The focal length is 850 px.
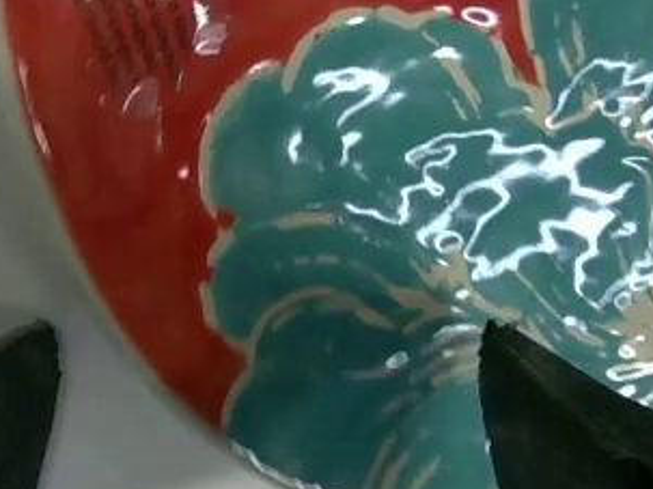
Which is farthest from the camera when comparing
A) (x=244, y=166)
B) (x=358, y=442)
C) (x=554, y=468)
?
(x=358, y=442)

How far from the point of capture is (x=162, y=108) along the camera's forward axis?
117mm

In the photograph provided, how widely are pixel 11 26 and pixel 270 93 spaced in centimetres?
3.9

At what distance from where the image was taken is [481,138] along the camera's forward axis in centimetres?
14.5

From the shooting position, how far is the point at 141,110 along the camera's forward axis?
0.376 feet

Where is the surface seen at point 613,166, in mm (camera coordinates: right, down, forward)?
(53, -14, 157)

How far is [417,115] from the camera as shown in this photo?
13.8 centimetres

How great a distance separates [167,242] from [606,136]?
8.2cm

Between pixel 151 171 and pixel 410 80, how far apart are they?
0.044 m

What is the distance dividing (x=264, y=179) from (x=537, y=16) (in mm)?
53

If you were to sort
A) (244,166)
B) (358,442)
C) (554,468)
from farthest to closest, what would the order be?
(358,442)
(244,166)
(554,468)

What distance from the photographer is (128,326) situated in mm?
124

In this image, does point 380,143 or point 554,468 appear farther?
point 380,143

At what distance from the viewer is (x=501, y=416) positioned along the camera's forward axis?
13.4cm

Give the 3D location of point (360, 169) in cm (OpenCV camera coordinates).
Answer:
(0.5, -1.2, 13.7)

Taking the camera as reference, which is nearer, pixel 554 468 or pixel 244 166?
pixel 554 468

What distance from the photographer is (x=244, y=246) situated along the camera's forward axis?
0.431 ft

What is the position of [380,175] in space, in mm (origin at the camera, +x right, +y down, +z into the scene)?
(9, -11, 139)

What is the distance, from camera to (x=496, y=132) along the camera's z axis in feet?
0.477

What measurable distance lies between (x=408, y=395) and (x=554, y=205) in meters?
0.044

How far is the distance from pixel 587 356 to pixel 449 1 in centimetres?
7.9

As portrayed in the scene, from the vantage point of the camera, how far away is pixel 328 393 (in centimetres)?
14.6

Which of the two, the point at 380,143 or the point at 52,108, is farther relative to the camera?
the point at 380,143
